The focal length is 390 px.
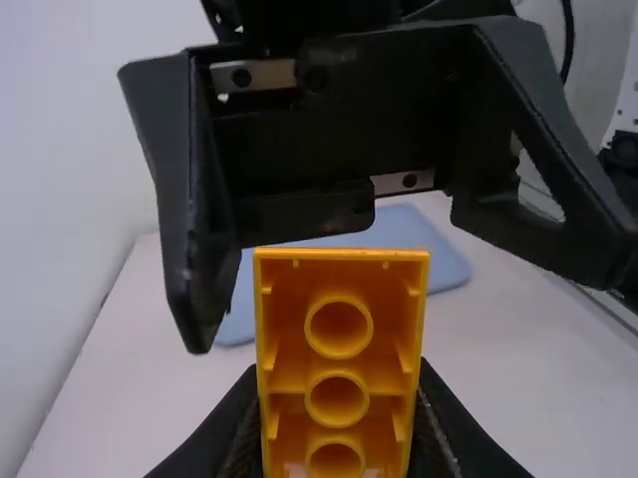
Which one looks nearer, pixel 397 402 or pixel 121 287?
pixel 397 402

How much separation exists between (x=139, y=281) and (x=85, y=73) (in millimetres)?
393

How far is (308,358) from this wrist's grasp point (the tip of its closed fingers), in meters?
0.02

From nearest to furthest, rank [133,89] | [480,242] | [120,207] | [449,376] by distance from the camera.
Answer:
[133,89], [449,376], [480,242], [120,207]

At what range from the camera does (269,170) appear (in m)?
0.13

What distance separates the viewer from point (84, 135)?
746 millimetres

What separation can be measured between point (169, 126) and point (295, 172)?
5.5 centimetres

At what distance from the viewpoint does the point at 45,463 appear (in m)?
0.42

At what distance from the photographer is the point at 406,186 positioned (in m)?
0.15

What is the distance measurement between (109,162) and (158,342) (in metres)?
0.43

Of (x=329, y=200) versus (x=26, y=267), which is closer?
(x=329, y=200)

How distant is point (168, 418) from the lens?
440 mm

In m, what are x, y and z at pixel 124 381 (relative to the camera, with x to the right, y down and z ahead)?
(-0.266, 0.182, 0.504)

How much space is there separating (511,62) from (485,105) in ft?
0.04

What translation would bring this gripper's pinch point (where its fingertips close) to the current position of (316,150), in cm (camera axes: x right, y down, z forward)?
(-0.4, -6.5, 3.6)

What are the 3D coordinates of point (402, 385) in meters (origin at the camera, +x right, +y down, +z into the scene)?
(0.014, 0.028, 0.075)

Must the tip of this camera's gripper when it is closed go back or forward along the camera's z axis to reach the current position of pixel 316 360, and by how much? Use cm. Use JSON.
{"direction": "back", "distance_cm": 1.7}

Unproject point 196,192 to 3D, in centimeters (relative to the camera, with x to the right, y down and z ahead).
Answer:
(-2.5, -1.0, 7.5)

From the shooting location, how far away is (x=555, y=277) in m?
0.53

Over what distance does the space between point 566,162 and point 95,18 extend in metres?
0.84

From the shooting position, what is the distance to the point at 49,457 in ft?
1.39

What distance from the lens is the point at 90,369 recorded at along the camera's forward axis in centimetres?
53.6

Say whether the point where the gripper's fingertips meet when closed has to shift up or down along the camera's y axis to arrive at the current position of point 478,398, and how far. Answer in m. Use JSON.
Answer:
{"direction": "down", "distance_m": 0.125}

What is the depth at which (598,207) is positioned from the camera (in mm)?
72

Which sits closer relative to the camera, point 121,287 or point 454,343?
point 454,343

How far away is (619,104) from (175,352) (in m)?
0.58

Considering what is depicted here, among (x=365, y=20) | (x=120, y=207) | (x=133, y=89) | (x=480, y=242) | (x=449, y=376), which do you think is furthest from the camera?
(x=120, y=207)
